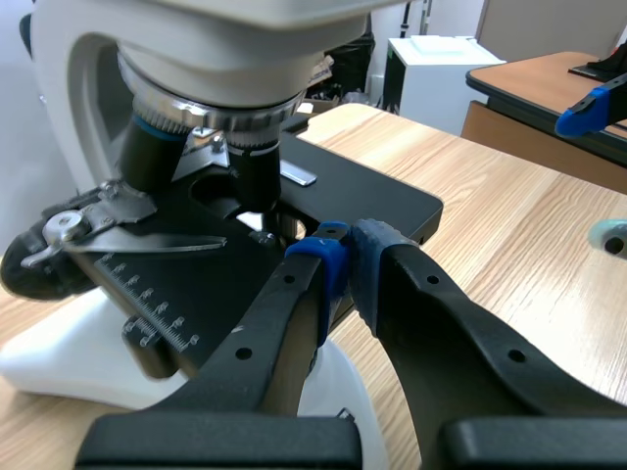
the point at [381, 315] z-depth = 0.112 m
objective lens pixel = [257, 175]
Euclidean the point at [572, 32]–the point at [494, 42] = 0.336 m
